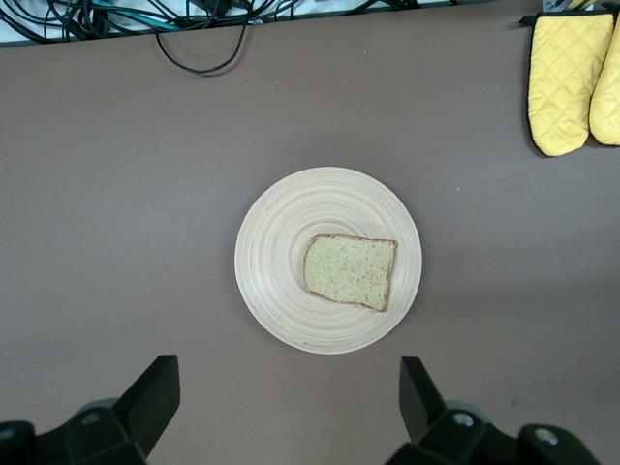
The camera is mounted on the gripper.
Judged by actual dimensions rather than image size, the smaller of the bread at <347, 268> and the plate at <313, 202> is the bread.
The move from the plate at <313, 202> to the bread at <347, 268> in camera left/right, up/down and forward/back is 5 cm right, 11 cm down and 1 cm back.
